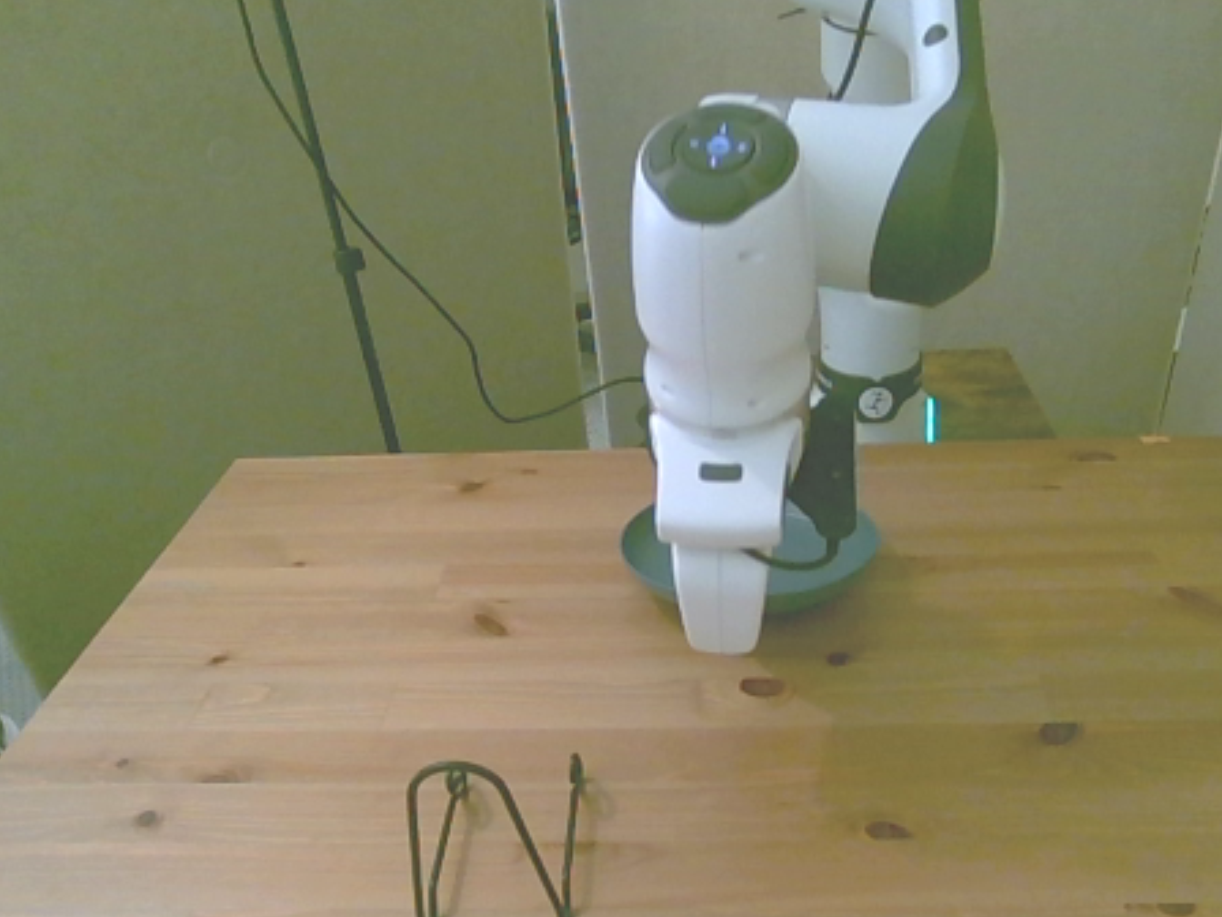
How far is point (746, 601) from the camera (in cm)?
55.4
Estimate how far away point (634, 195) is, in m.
0.472
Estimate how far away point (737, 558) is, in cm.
54.5
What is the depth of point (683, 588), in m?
0.552
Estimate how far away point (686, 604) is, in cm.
55.9
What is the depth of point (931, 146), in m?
0.516
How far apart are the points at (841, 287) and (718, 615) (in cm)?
18.4
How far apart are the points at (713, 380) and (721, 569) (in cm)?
9.7
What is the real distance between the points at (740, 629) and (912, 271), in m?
0.203
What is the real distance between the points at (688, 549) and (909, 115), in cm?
24.3
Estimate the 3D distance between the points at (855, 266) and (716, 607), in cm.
18.8
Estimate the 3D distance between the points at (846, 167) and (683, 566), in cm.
21.3
